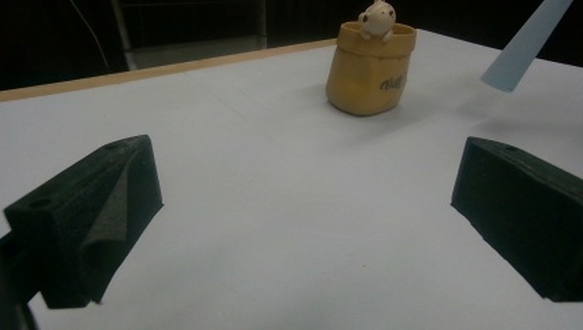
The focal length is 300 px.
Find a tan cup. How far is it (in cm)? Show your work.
Position in the image: (370, 69)
Endpoints: (336, 49), (408, 67)
Apparent size = √((408 - 336)² + (67 - 49)²) = 74 px
Physical size ≈ 7.3 cm
Distance from the camera = focal length · physical size / apparent size = 300 · 7.3 / 74 = 29.6 cm
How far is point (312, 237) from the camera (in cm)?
17.4
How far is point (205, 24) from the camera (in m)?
1.63
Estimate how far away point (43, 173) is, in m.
0.21
